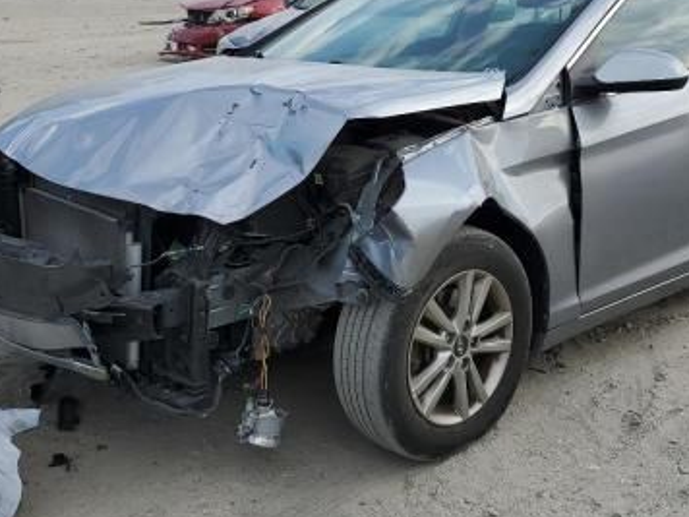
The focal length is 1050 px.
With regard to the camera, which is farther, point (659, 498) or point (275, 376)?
point (275, 376)

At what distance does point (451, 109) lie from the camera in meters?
3.47

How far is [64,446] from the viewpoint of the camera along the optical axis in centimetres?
371

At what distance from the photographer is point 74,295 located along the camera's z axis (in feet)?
10.2

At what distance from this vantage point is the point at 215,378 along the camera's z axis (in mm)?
3207

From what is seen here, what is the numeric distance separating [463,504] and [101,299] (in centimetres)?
125

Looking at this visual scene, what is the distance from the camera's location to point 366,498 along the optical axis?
3330mm

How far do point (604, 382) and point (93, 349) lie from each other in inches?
77.3

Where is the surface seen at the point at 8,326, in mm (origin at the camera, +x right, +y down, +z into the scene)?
(-1013, 202, 3286)

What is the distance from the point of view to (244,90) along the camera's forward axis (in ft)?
11.5

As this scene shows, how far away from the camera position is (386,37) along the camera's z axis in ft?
13.9

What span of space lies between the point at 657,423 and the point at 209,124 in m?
1.88

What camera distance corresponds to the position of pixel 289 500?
132 inches

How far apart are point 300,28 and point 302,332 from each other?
1758mm

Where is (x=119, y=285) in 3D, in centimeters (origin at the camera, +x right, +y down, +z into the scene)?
(-66, 8, 318)

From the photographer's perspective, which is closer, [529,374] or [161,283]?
[161,283]

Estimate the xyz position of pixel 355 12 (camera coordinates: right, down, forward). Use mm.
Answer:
(47, -1084, 4603)

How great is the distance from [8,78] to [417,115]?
10.4 metres

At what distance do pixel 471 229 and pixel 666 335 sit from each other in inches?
60.8

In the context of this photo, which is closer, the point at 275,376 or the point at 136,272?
the point at 136,272

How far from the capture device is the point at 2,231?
3879 mm
